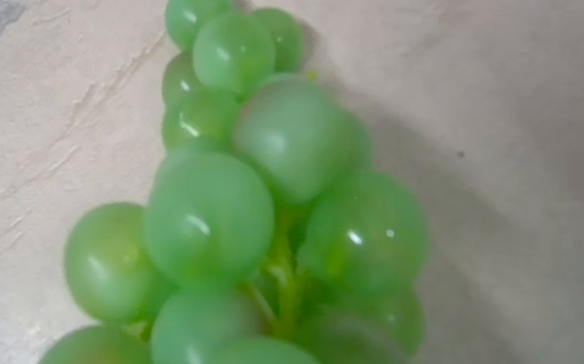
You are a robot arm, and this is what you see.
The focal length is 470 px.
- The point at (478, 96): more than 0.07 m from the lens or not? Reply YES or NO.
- YES
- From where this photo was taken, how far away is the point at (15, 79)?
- Estimated at 0.136 m.
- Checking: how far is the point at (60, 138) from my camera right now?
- Roughly 0.130 m from the viewpoint.
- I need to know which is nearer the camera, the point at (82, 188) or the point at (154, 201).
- It's the point at (154, 201).
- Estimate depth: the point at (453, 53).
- Depth: 0.133 m.
